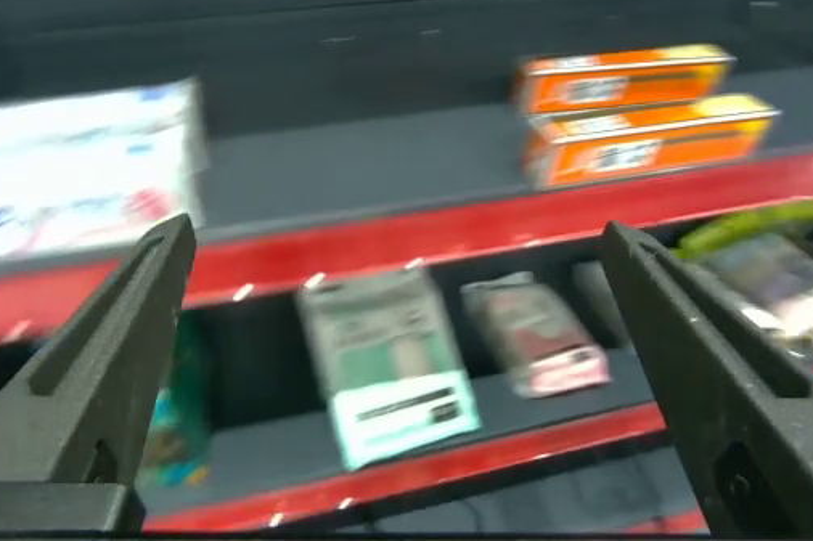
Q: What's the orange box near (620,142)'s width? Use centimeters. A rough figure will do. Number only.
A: 5
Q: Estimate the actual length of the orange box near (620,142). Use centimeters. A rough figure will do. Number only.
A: 19
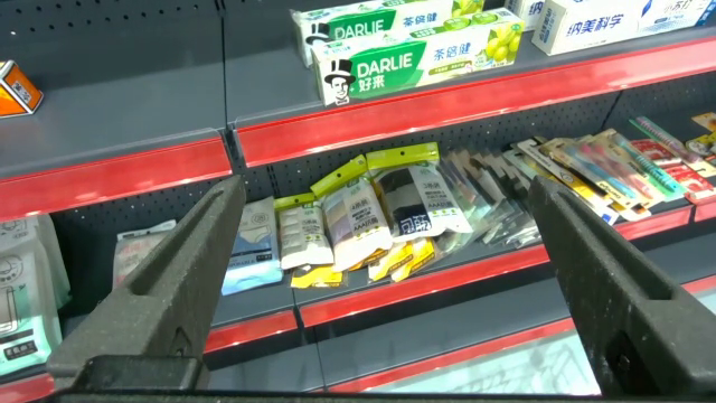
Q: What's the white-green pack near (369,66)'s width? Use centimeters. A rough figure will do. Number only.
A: 5
